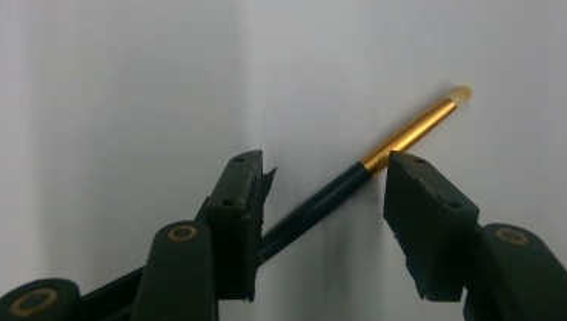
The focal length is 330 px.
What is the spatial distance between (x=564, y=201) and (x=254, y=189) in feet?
0.37

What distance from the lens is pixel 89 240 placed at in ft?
0.41

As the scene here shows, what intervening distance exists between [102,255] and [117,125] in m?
0.05

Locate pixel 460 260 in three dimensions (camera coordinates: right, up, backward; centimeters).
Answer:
(3.7, -2.1, -6.9)

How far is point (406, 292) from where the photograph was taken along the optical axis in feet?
0.40

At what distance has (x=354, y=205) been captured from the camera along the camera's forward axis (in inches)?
4.71

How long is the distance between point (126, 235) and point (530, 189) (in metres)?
0.15

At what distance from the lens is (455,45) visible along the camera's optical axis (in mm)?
115

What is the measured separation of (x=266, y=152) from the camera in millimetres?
121

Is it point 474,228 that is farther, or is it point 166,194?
point 166,194

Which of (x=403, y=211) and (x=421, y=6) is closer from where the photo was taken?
(x=403, y=211)

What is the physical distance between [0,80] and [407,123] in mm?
147

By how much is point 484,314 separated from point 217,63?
10.6cm

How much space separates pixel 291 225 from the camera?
0.12m

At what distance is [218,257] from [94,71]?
9.0 centimetres

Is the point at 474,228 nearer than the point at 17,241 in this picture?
Yes

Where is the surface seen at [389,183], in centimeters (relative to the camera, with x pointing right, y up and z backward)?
(3.0, -0.7, -9.4)

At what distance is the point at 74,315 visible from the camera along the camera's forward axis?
0.177ft

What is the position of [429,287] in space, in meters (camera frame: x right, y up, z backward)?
(0.032, -0.028, -0.072)

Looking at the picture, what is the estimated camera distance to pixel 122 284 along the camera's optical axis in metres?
0.07

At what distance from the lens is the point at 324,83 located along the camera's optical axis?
0.386 feet
